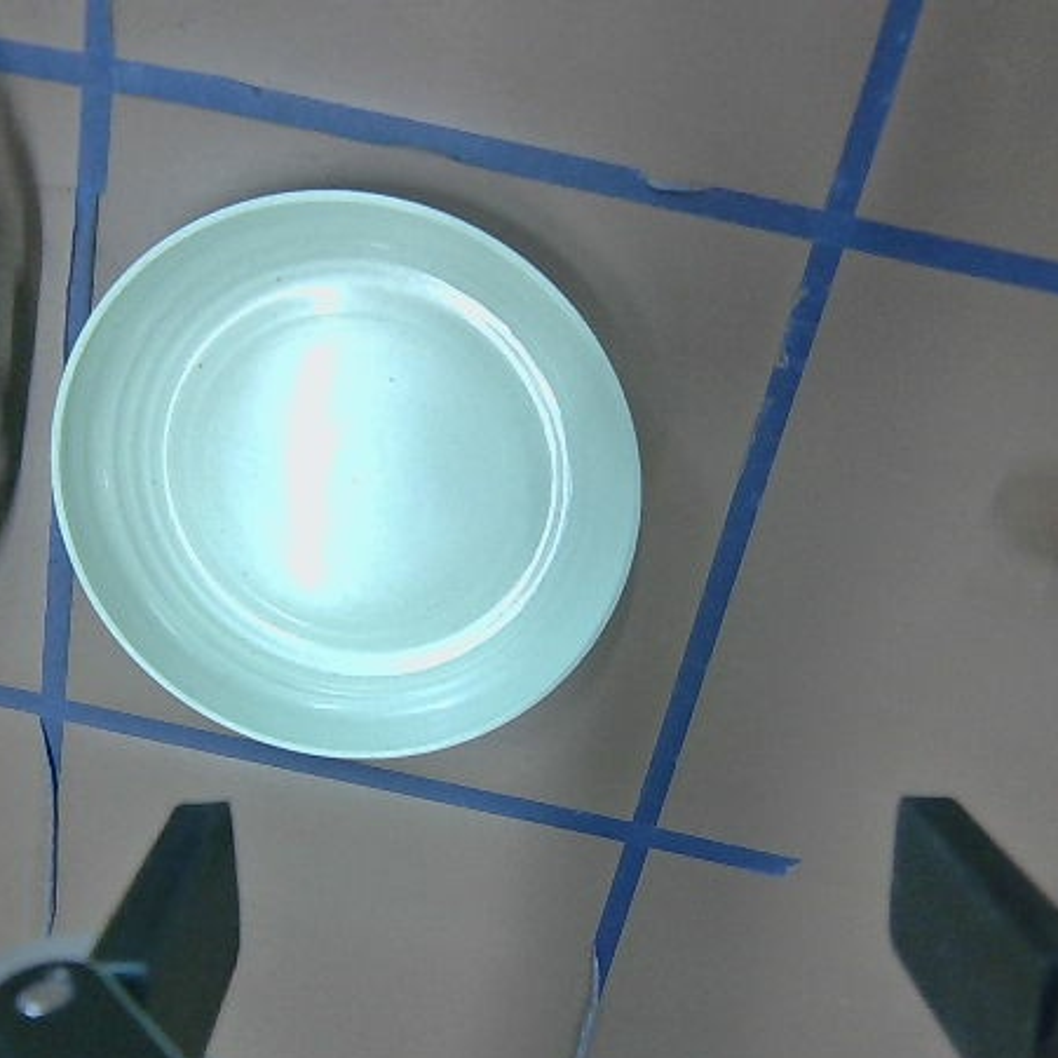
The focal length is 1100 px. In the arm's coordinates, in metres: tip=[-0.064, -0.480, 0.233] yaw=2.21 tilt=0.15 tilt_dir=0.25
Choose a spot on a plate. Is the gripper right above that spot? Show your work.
Plate: at (348, 470)
Going straight down, the gripper lands at: (568, 449)
Error right in the image ≈ -0.077 m
Error up in the image ≈ -0.009 m
Image right, in the arm's axes = (cos(yaw), sin(yaw)) = (cos(2.21), sin(2.21)) = (-0.597, 0.803)
Image up, in the arm's axes = (-sin(yaw), cos(yaw)) = (-0.803, -0.597)
Move = error right × image right + error up × image up = -0.077 × (-0.597, 0.803) + (-0.009) × (-0.803, -0.597) = (0.053, -0.056) m
New position = tip + move = (-0.064, -0.480) + (0.053, -0.056) = (-0.011, -0.536) m
Length of the move = √(0.053² + (-0.056)²) = 0.077 m
Lined up (within 0.02 m)? 0.077 ≥ 0.02, so no
